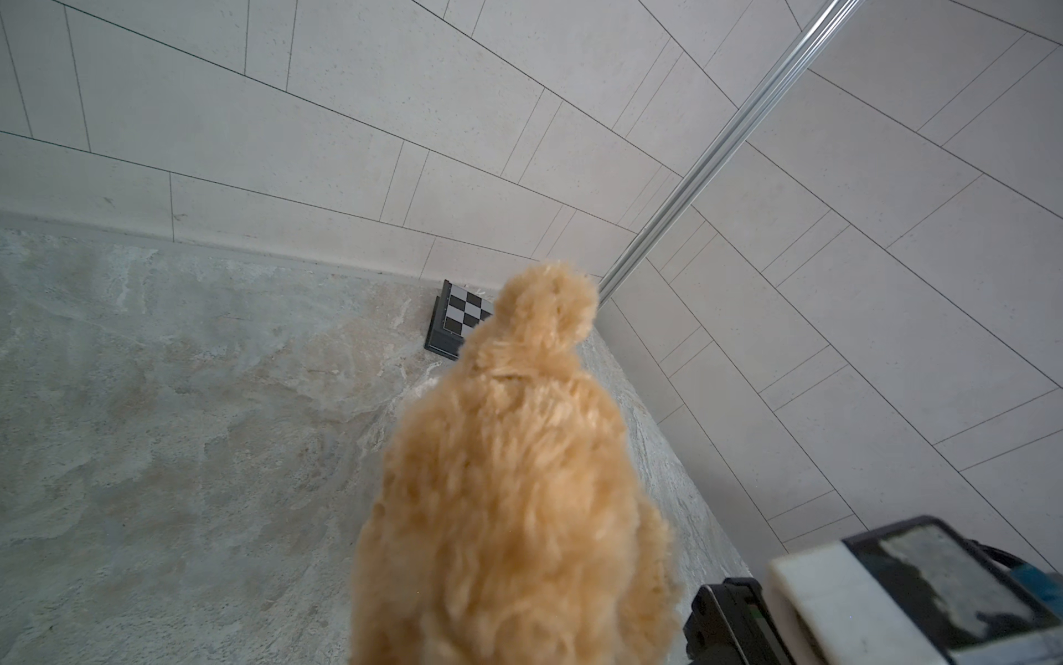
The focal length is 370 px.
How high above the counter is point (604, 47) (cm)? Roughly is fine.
40
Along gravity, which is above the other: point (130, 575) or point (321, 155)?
point (321, 155)
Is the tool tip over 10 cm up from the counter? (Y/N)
Y
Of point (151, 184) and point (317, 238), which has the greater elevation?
point (151, 184)
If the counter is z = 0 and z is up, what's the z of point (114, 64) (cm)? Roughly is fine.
16
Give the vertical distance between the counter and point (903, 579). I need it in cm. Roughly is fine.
35
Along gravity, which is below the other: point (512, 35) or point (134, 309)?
point (134, 309)
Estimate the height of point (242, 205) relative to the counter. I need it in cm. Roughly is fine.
5
